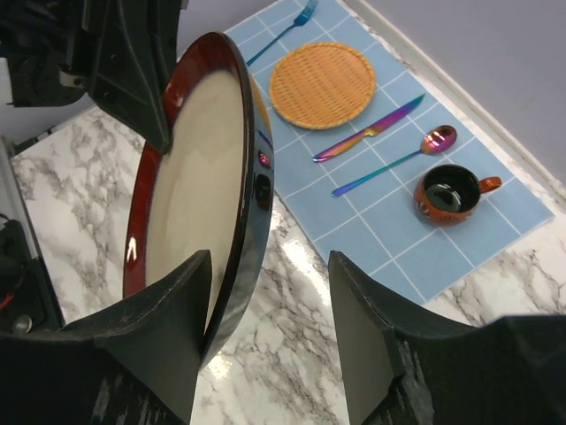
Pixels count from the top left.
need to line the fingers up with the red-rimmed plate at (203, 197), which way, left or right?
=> left
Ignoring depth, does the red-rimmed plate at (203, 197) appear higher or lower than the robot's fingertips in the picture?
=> The red-rimmed plate at (203, 197) is higher in the picture.
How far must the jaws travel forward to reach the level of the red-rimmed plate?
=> Roughly 5.9 cm ahead of the tips.
